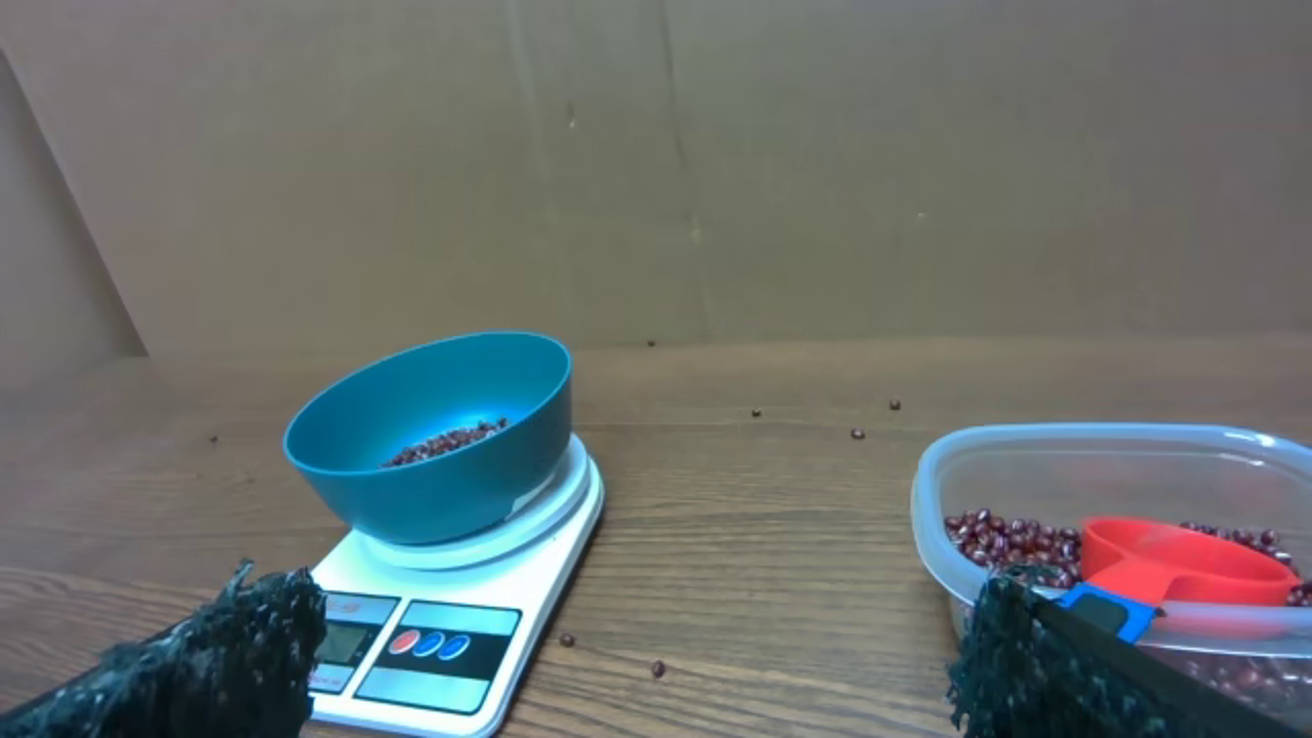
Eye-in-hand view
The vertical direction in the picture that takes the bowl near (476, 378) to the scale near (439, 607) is down.
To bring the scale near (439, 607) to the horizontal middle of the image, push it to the right.
